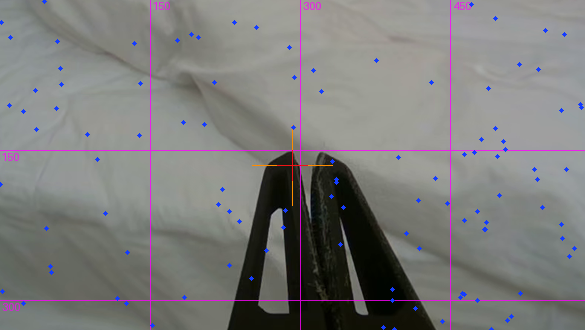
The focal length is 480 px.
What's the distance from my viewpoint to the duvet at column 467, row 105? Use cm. 47.0 centimetres
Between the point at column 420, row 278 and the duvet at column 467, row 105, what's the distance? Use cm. 17.3 centimetres
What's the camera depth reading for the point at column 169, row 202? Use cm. 47.7 centimetres
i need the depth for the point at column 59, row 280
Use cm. 56.1 centimetres
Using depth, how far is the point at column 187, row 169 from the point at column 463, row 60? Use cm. 31.3 centimetres
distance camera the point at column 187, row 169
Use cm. 49.3 centimetres
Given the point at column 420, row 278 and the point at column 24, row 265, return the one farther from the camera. the point at column 24, row 265
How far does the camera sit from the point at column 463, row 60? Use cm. 52.2 centimetres
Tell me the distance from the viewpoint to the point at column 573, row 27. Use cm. 54.0 centimetres
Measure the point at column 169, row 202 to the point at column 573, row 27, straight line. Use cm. 47.3 centimetres
